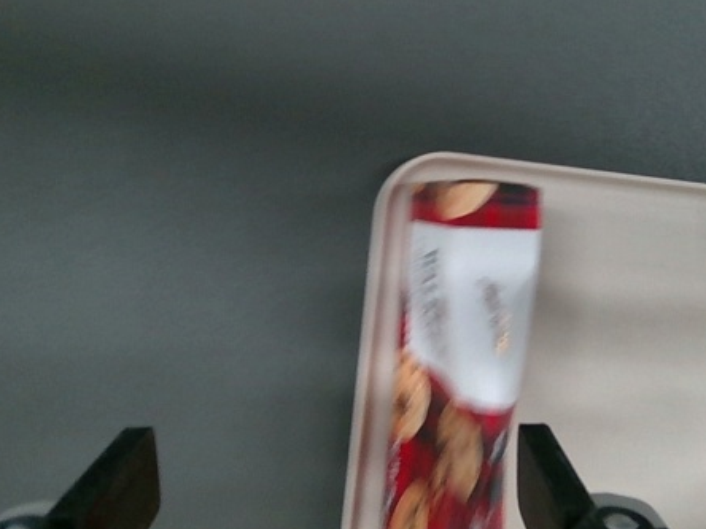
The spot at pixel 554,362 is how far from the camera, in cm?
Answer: Approximately 33.6 centimeters
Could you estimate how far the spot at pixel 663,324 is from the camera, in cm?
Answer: Approximately 33.6 centimeters
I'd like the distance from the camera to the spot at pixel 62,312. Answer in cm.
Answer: Approximately 32.8 centimeters
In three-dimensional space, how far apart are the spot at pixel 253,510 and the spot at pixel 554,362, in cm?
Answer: Approximately 18.1 centimeters
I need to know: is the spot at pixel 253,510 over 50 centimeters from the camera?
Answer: No
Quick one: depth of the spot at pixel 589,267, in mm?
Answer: Approximately 332 millimeters
